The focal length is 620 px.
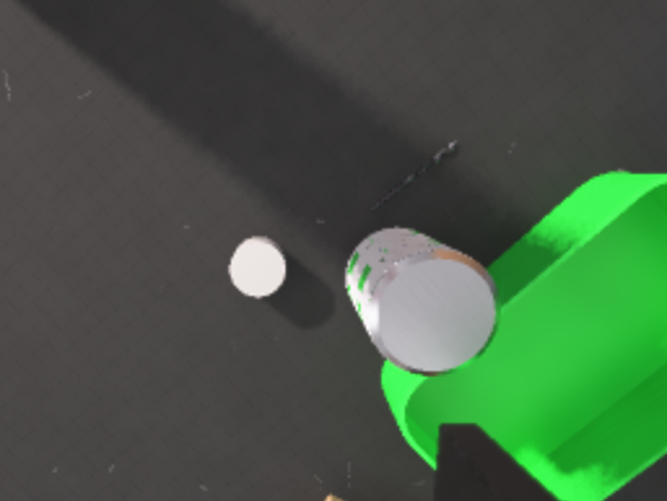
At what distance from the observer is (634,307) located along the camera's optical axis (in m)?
0.454

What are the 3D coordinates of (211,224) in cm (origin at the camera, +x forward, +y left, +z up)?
(42.5, 8.6, 1.6)

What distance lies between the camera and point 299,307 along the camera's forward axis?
17.21 inches

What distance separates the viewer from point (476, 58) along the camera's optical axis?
16.80 inches

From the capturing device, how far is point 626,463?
40.7cm

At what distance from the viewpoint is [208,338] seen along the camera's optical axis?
1.425 ft

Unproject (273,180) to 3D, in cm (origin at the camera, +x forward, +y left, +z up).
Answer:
(42.5, 4.3, 4.5)

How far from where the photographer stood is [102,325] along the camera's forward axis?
16.79 inches

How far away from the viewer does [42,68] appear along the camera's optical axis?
0.402 m

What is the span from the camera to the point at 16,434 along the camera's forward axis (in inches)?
16.96
